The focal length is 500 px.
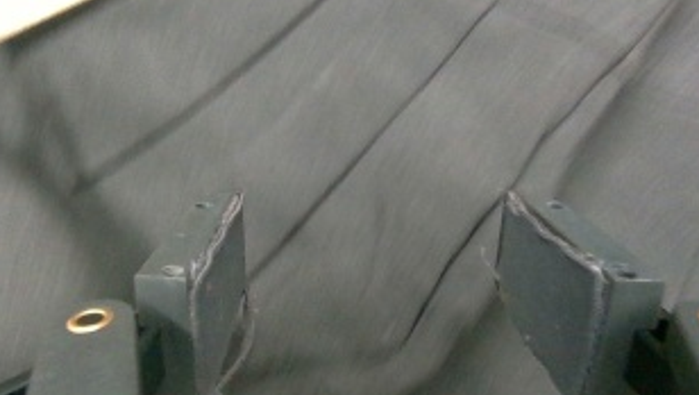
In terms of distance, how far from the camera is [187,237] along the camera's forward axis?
0.079m

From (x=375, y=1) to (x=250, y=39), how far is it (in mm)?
59

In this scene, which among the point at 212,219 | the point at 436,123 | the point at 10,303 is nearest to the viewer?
the point at 212,219

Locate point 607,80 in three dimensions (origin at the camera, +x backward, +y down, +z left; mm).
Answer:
(-194, -45, -99)

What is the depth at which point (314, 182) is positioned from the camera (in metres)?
0.177

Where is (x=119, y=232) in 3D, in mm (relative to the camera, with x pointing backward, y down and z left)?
(-161, 12, 77)

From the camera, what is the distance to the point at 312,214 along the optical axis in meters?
0.172

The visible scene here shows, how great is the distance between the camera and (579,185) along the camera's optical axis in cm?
17.2

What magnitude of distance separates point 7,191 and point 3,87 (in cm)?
5.5

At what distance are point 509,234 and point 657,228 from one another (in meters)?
0.097

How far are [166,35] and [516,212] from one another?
7.04 inches

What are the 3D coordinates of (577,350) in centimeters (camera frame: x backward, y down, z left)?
(-7.3, 2.2, -3.3)

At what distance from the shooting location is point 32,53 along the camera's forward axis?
208 millimetres

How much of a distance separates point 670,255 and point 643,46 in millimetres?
92

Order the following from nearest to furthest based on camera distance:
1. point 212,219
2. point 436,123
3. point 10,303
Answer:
point 212,219 → point 10,303 → point 436,123

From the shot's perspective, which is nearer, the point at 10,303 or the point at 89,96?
the point at 10,303

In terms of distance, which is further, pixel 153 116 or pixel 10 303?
pixel 153 116

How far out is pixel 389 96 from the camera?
194mm

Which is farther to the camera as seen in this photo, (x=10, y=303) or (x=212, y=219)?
(x=10, y=303)

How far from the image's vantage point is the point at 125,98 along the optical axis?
0.627 ft

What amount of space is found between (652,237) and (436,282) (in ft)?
0.233

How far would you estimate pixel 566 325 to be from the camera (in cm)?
7.7

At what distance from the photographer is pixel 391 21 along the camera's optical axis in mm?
215
